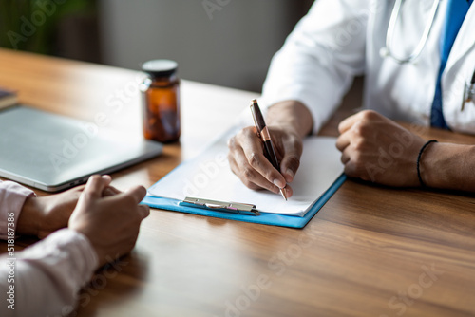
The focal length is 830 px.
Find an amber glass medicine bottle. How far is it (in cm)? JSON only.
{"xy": [161, 101], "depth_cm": 123.5}
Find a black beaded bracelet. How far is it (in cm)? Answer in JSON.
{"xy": [419, 159], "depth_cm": 107.9}
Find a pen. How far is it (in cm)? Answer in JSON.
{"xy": [265, 138], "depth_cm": 107.5}
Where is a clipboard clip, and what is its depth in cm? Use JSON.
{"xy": [222, 206], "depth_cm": 101.7}
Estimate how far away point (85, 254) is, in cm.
88.0
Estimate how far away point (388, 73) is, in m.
1.36
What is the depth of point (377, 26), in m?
1.35
